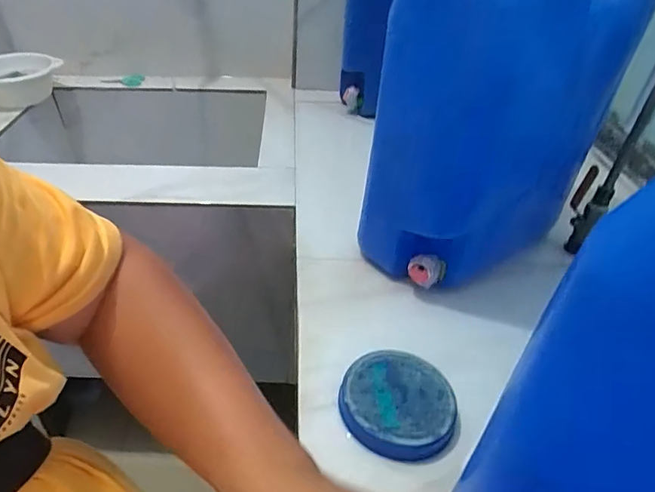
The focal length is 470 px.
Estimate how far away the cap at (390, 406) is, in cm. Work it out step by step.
Edges: (338, 406), (457, 406)
Real size: about 13.0 cm
Apparent size = 457 - 338 = 119 px
Depth = focal length * real size / apparent size = 470 * 13.0 / 119 = 51.3 cm
